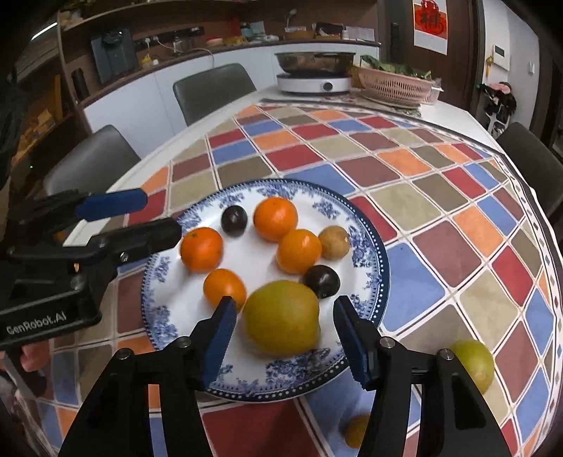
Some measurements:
* **true width of the large yellow-green fruit:** 0.044 meters
* **camera range to the steel pot:** 0.487 meters
* **measured depth of the large yellow-green fruit:** 0.111 meters
* **lens-to-blue-and-white plate distance:** 0.181 meters
* **est. distance the blue-and-white plate at (359, 240) to the large yellow-green fruit at (281, 323):** 0.106 meters
